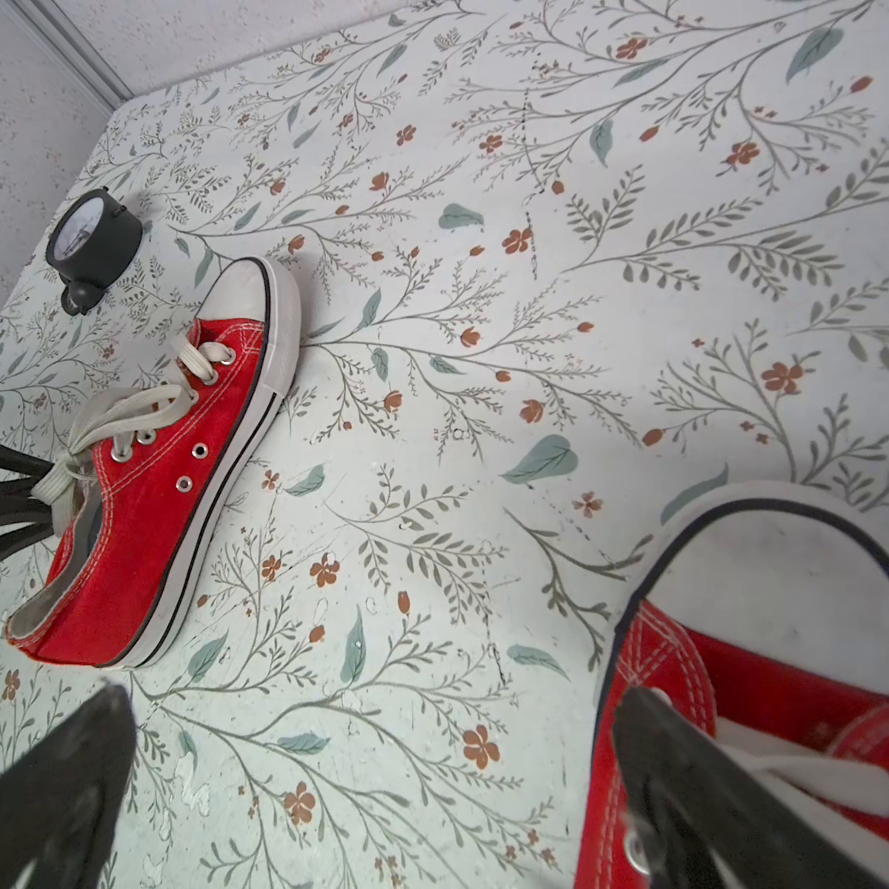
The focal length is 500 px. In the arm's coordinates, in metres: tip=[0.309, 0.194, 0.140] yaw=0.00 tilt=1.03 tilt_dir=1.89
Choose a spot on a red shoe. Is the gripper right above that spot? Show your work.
Red shoe: pixel (138, 486)
Spot straight below the gripper: (529, 720)
Gap right in the picture ≈ -0.178 m
Gap up in the picture ≈ 0.101 m
Picture right, in the arm's axes = (cos(yaw), sin(yaw)) = (cos(0.00), sin(0.00)) = (1.000, 0.000)
Picture up, in the arm's axes = (-sin(yaw), cos(yaw)) = (0.000, 1.000)
Move = gap right × picture right + gap up × picture up = -0.178 × (1.000, 0.000) + 0.101 × (0.000, 1.000) = (-0.178, 0.101) m
Target = tip + move = (0.309, 0.194) + (-0.178, 0.101) = (0.131, 0.295) m
Distance to move = √((-0.178)² + 0.101²) = 0.205 m
Lined up (within 0.02 m)? 0.205 ≥ 0.02, so no
